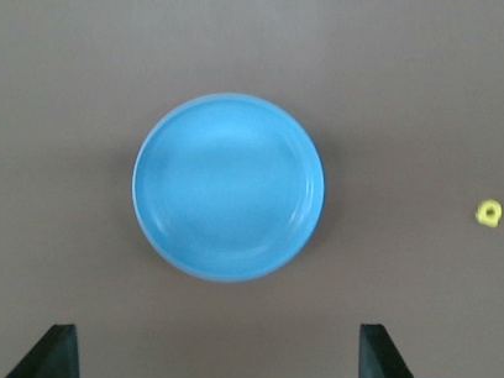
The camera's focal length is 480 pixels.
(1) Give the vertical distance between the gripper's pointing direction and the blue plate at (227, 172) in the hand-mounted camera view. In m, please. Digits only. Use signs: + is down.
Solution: -0.012
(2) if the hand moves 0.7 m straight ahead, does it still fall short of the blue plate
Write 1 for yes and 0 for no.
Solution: 0
